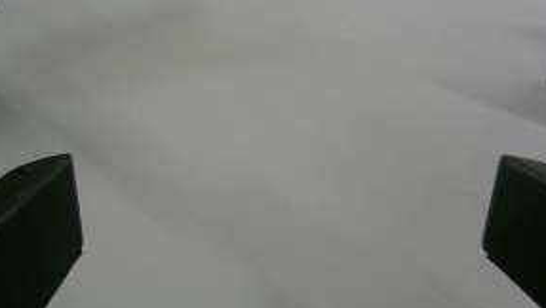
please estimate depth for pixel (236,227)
22.1 cm

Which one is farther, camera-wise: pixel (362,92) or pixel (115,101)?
Pixel (115,101)

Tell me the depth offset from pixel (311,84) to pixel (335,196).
-5.3 cm

